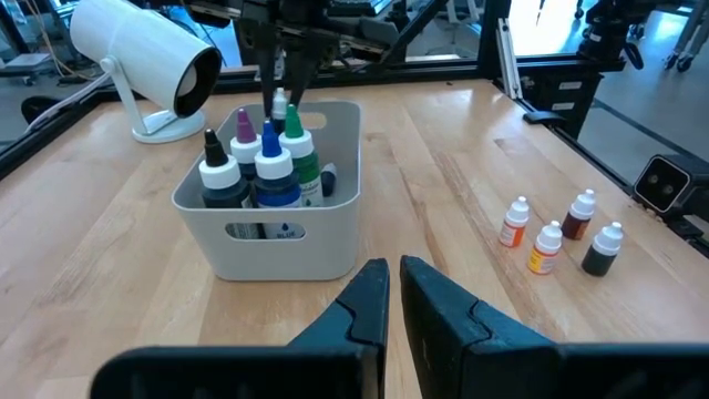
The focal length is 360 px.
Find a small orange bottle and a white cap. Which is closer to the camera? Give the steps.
Small orange bottle: pixel (517, 214), depth ≈ 31.6 cm
White cap: pixel (609, 237), depth ≈ 27.8 cm
Compare the depths: 27.8 < 31.6
Closer: white cap
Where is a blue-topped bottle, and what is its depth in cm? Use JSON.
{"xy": [277, 184], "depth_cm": 27.5}
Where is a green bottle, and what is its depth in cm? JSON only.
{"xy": [296, 139], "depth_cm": 29.8}
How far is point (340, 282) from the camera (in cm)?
30.5
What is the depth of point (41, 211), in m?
0.397
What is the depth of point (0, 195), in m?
0.418
